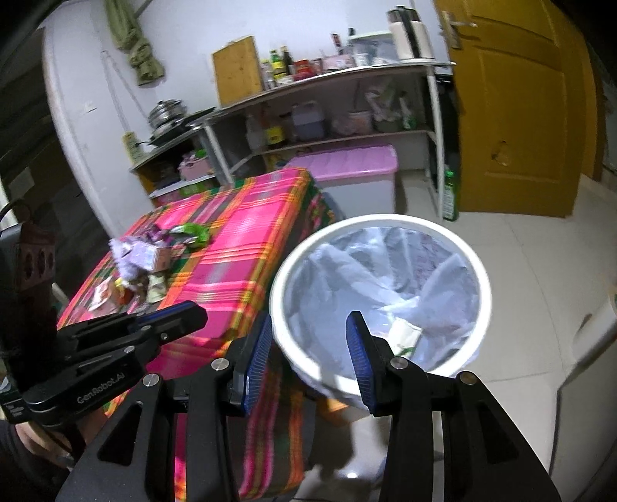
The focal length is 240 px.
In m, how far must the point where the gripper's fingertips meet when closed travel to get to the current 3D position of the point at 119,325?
0.15

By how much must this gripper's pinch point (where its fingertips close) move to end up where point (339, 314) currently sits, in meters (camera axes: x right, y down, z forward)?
(0.048, 0.046, 0.223)

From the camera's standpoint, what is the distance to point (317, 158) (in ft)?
3.65

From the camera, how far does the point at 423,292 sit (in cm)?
33.4

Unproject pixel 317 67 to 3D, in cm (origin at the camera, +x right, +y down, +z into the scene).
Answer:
(5.2, -98.9, 92.7)

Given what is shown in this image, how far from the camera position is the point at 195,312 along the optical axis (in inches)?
6.10

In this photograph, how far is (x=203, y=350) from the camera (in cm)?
19.8

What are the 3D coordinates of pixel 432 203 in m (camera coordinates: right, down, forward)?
(0.675, -0.303, 1.130)

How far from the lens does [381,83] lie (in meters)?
0.80

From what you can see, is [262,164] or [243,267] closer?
[243,267]

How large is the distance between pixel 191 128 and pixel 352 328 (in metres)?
1.33

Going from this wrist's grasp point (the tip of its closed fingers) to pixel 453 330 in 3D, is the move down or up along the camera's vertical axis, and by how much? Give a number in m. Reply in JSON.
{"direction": "down", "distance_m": 0.046}

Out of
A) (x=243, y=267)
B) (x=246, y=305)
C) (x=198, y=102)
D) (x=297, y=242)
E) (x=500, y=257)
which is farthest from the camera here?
(x=198, y=102)

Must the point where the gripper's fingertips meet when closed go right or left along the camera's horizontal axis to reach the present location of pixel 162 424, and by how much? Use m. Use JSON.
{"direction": "left", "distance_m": 0.047}

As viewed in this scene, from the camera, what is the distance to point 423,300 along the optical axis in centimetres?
33.2

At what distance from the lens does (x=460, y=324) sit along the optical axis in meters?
0.22

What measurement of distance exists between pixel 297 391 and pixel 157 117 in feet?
5.93

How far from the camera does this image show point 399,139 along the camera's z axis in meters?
1.16

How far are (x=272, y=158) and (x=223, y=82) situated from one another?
620mm

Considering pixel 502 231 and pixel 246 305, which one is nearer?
pixel 246 305

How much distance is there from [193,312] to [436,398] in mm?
155

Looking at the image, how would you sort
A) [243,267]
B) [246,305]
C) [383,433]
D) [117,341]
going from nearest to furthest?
[117,341] → [246,305] → [243,267] → [383,433]

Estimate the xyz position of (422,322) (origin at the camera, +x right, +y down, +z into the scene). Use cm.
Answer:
(16.5, 9.0, 30.5)

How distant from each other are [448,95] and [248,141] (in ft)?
3.68

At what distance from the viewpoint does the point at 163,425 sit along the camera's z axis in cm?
5.1

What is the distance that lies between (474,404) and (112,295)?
430mm

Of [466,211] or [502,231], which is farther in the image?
[466,211]
